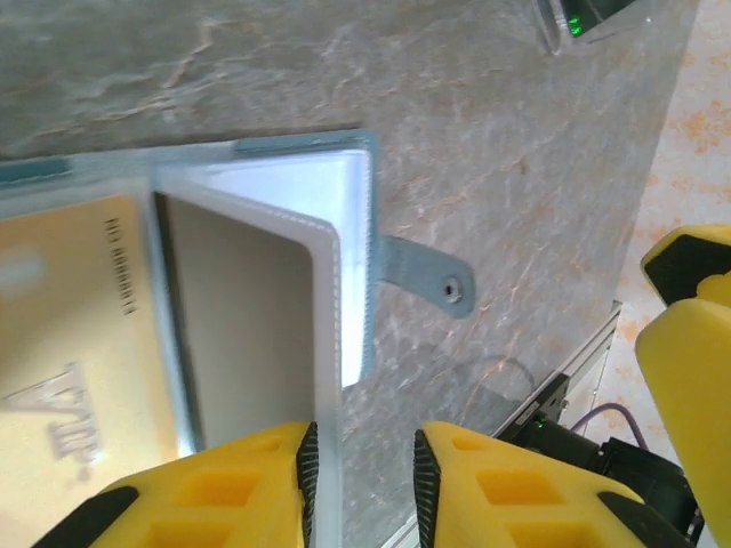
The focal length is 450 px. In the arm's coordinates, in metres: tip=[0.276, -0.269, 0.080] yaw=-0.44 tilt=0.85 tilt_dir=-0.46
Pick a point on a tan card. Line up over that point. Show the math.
Tan card: at (67, 331)
Spot straight below the gripper: (193, 323)
Gap right in the picture ≈ -0.033 m
Gap up in the picture ≈ 0.019 m
Picture right, in the arm's axes = (cos(yaw), sin(yaw)) = (cos(-0.44), sin(-0.44)) = (0.905, -0.426)
Picture up, in the arm's axes = (-sin(yaw), cos(yaw)) = (0.426, 0.905)
Move = gap right · picture right + gap up · picture up = -0.033 · (0.905, -0.426) + 0.019 · (0.426, 0.905) = (-0.022, 0.031) m
Goal = tip + move = (0.276, -0.269) + (-0.022, 0.031) = (0.254, -0.238) m
Distance to move = √((-0.022)² + 0.031²) = 0.038 m
Lined up to begin with (within 0.02 m)? 0.038 ≥ 0.02, so no
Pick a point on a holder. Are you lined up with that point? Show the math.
Holder: at (303, 145)
Spot straight below the gripper: (193, 323)
Gap right in the picture ≈ 0.047 m
Gap up in the picture ≈ 0.046 m
Picture right, in the arm's axes = (cos(yaw), sin(yaw)) = (cos(-0.44), sin(-0.44)) = (0.905, -0.426)
Picture up, in the arm's axes = (-sin(yaw), cos(yaw)) = (0.426, 0.905)
Move = gap right · picture right + gap up · picture up = 0.047 · (0.905, -0.426) + 0.046 · (0.426, 0.905) = (0.062, 0.022) m
Goal = tip + move = (0.276, -0.269) + (0.062, 0.022) = (0.338, -0.247) m
Distance to move = √(0.062² + 0.022²) = 0.066 m
Lined up (within 0.02 m)? 0.066 ≥ 0.02, so no
